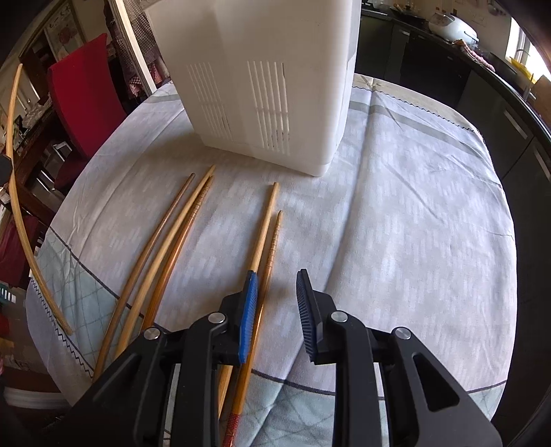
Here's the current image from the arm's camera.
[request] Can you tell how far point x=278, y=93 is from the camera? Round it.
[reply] 11 cm
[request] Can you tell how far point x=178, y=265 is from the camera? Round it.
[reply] 15 cm
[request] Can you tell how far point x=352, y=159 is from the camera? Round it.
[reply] 18 cm
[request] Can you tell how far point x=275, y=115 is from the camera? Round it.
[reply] 13 cm
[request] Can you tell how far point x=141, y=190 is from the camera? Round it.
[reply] 19 cm
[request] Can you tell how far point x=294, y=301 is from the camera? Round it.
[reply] 13 cm
